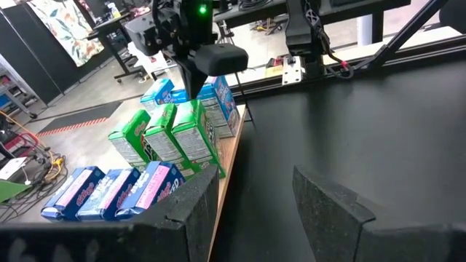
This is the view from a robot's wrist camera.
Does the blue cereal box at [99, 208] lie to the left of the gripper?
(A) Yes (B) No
(A)
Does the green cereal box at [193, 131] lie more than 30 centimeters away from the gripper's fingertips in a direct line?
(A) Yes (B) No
(B)
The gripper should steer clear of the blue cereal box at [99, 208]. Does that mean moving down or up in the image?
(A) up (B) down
(A)
